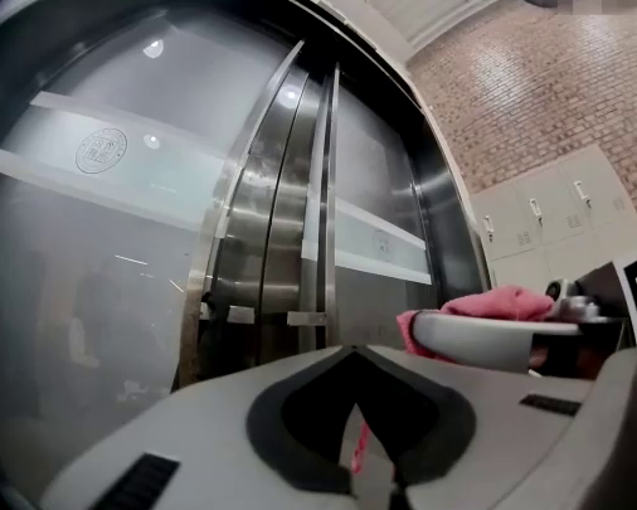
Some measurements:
Is the distance from the camera to pixel column 266, row 358 smaller than the distance from the camera to pixel column 438, row 252?
Yep.
am i right that pixel column 470, row 238 is further from camera than pixel column 345, row 296
Yep.
quick q: pixel column 481, row 136 under 260 centimetres from the cam?
Yep.
depth of pixel column 252, row 204
Answer in cm.
43.7 centimetres.
Pixel column 438, row 252 is how far from pixel column 266, row 358? Answer in cm.
96.7 centimetres.
In this picture, how far from the camera is pixel column 283, row 193? Answer in cm.
49.6 centimetres.
distance pixel column 481, row 136 and pixel column 470, row 238
Answer in cm.
132.5 centimetres.
